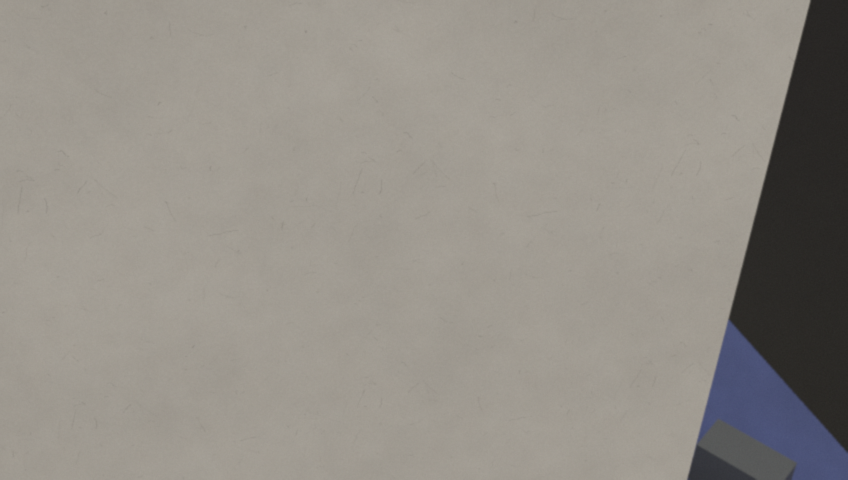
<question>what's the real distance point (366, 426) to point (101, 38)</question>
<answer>0.147 meters</answer>
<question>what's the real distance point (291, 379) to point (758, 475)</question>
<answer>0.542 meters</answer>
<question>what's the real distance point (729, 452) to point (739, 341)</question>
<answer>0.143 meters</answer>
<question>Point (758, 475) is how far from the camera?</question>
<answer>0.824 meters</answer>
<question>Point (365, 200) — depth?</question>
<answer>0.316 meters</answer>
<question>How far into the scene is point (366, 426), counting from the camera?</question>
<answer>0.374 meters</answer>
